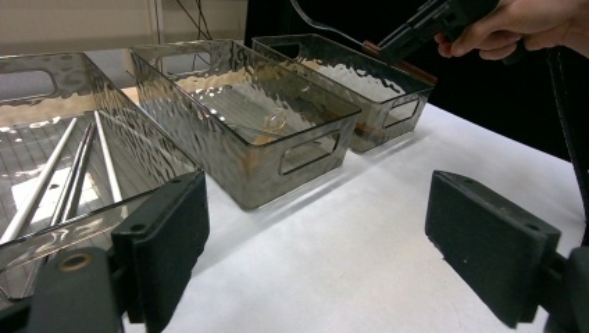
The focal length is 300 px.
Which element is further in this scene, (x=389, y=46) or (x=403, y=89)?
(x=403, y=89)

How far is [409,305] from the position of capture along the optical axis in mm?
236

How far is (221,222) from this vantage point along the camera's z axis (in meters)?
0.273

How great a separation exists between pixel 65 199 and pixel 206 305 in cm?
16.2

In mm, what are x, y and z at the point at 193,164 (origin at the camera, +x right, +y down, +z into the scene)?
(-72, -2, 215)

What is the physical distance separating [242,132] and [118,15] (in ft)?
4.257

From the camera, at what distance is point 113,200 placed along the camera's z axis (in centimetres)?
26.9

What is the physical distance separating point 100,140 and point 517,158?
57.5 centimetres

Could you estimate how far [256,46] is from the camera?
0.491m

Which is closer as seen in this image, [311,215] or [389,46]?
[311,215]

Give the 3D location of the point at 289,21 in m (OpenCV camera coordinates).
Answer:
(-0.020, -0.602, 1.244)

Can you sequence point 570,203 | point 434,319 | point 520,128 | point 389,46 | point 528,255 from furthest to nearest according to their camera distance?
point 520,128
point 570,203
point 389,46
point 434,319
point 528,255

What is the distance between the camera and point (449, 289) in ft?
0.834

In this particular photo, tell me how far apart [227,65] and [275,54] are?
81 millimetres

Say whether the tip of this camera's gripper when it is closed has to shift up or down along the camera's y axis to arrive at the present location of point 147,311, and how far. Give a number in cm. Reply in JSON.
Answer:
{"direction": "down", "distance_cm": 2.5}

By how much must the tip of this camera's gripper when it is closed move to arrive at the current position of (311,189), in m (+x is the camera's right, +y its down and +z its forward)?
(0.009, 0.017, 0.216)

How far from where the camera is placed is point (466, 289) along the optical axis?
25.6cm

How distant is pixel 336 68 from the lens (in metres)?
0.568

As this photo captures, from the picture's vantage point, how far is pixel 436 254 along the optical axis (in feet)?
0.926

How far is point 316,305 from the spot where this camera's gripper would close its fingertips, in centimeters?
14.7

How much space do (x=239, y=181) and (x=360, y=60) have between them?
1.188 feet

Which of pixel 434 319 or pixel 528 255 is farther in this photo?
pixel 434 319

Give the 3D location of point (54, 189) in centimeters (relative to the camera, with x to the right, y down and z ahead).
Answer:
(-21.6, 2.0, 26.9)

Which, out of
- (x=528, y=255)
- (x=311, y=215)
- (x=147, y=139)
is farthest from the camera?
(x=311, y=215)

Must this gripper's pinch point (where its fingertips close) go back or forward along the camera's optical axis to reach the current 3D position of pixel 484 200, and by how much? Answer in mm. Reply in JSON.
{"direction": "back", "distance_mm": 38}

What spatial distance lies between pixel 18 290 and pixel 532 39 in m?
0.490

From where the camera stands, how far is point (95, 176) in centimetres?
29.0
